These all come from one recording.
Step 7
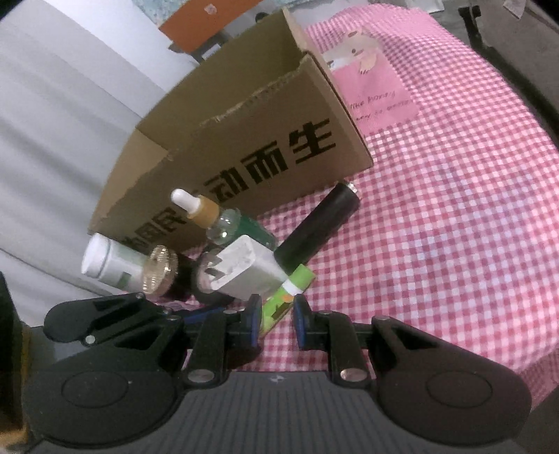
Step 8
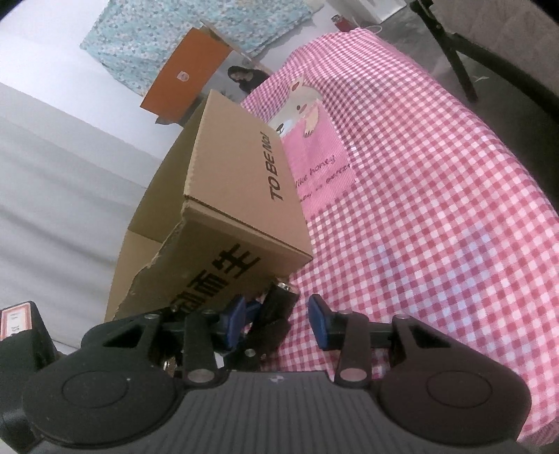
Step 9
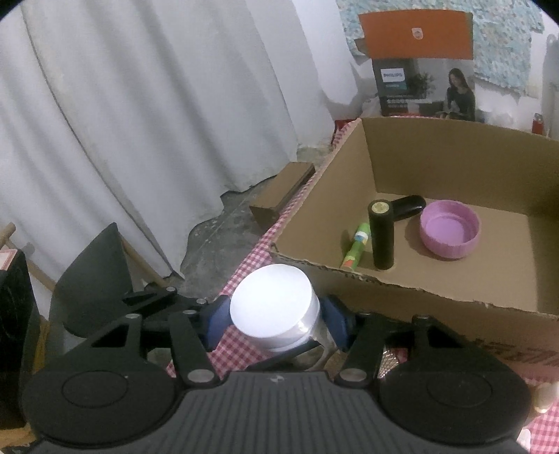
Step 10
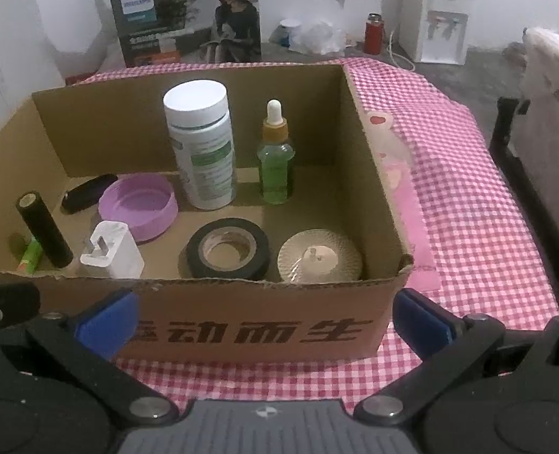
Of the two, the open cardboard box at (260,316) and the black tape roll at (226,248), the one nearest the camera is the open cardboard box.
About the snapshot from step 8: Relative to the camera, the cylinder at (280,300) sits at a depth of 165 mm.
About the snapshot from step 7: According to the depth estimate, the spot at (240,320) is 94 mm from the camera.
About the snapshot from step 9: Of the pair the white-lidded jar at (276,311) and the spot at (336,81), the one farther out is the spot at (336,81).
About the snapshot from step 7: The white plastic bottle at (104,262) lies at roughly 230 mm from the camera.
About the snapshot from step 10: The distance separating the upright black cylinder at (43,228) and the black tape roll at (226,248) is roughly 152 mm.
